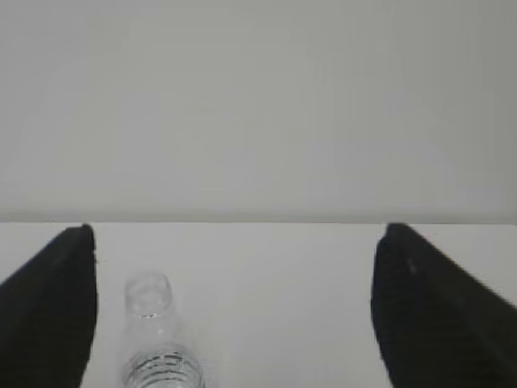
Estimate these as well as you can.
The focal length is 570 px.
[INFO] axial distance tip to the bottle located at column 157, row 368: 18.4 cm
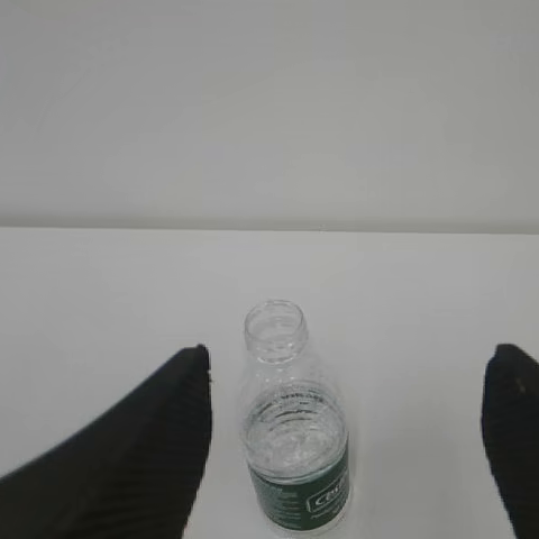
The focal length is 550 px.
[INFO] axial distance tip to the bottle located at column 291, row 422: 12.9 cm
